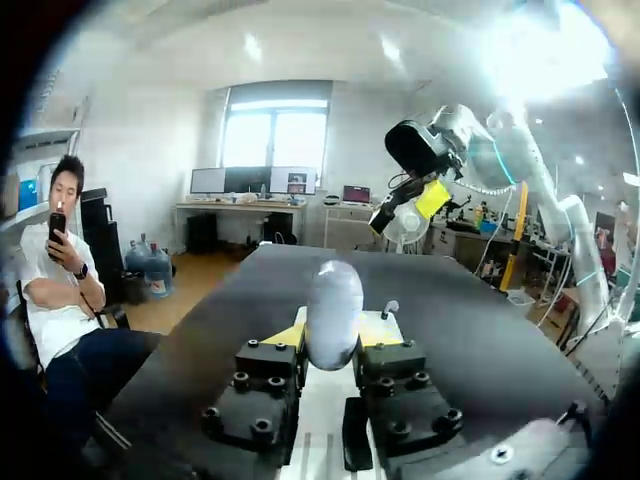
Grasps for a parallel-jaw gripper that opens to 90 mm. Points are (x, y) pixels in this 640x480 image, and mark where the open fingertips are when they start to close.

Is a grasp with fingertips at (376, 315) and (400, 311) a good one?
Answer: Yes

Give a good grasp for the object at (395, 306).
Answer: [[377, 315], [401, 313]]

